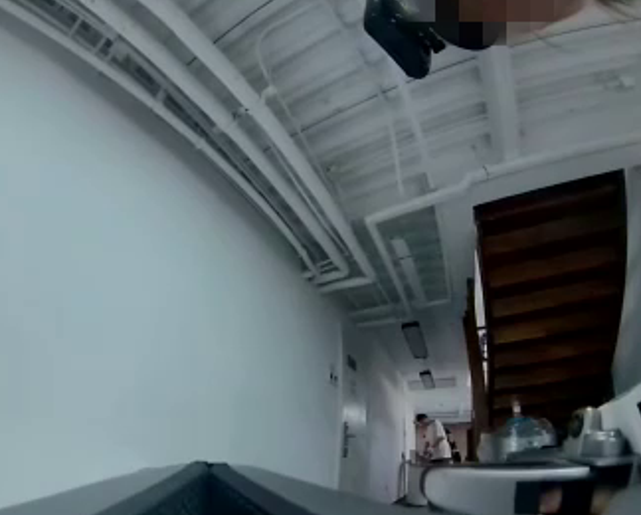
Q: Range to the point at (175,389)?
A: 38.8 inches
Q: Answer this for the image: the point at (105,308) closer to the camera than the point at (378,205)? Reply YES or NO.
A: YES
Q: Would you say the point at (321,191) is behind the point at (159,46), depth-wise, from the camera's view? Reply YES or NO.
A: YES
Q: Depth estimate for the point at (408,327), please.
A: 140.5 inches
